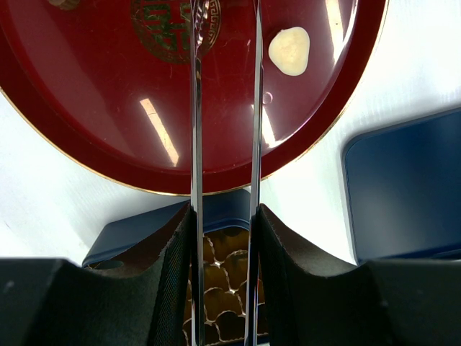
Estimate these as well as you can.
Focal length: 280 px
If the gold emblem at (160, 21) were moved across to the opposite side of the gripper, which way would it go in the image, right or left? right
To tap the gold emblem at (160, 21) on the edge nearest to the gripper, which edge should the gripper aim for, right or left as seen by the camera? right
